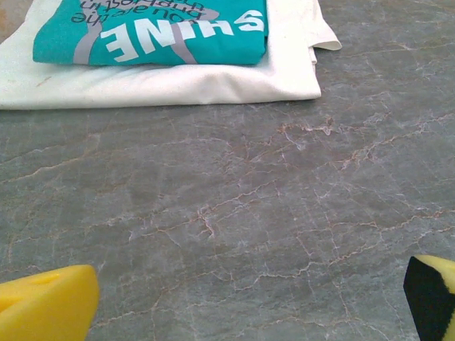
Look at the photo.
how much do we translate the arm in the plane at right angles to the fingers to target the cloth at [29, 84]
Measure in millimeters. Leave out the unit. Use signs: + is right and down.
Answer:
(-188, -12)
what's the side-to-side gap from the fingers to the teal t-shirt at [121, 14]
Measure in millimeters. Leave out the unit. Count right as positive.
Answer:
-114
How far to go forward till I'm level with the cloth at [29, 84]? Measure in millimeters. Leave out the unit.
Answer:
192
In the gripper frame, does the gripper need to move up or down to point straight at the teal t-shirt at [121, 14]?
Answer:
up
